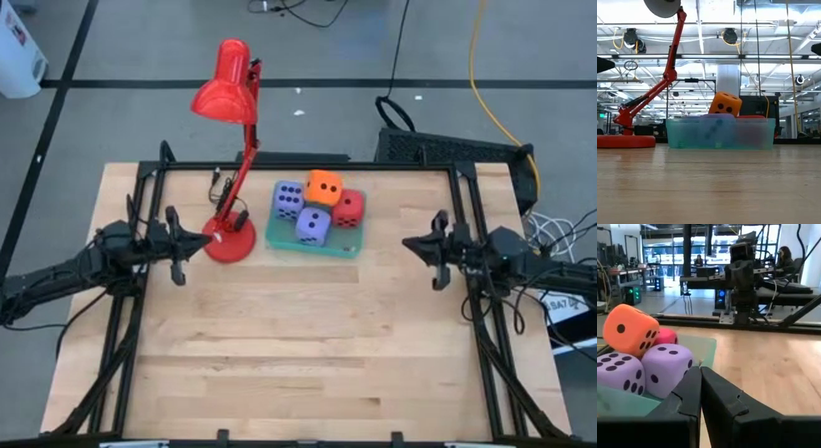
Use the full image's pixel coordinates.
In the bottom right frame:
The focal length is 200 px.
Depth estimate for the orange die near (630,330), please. 14.1 inches
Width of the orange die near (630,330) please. 4.0 inches
